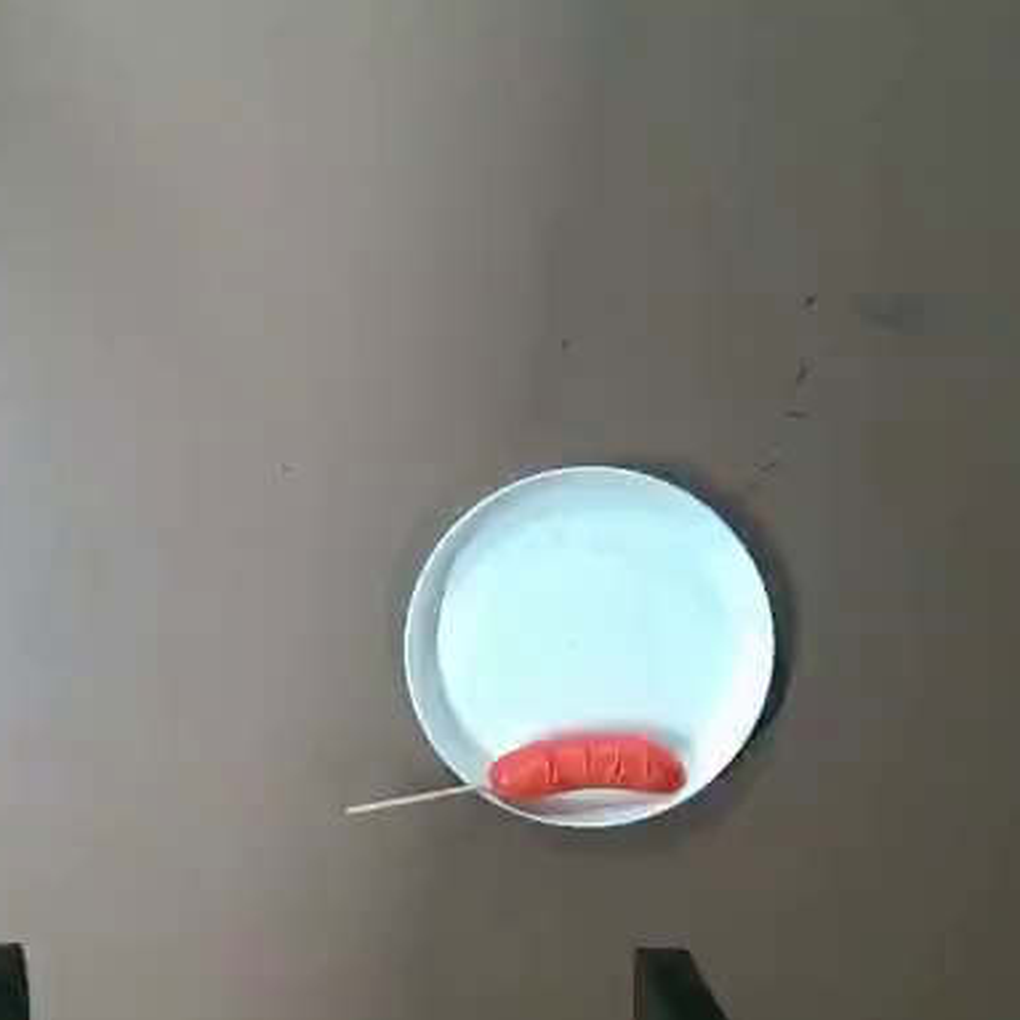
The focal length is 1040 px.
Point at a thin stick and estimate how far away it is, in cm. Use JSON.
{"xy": [464, 789], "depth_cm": 54.7}
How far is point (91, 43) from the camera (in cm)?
51.8
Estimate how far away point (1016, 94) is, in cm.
48.5
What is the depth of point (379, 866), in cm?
56.0
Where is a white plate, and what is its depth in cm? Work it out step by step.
Position in the image: (589, 603)
Endpoints: (406, 647), (773, 647)
Size in the image = 773 − 406 = 367 px
Physical size ≈ 18.3 cm
Depth = focal length × physical size / size in the image = 1040 × 18.3 / 367 = 51.9 cm
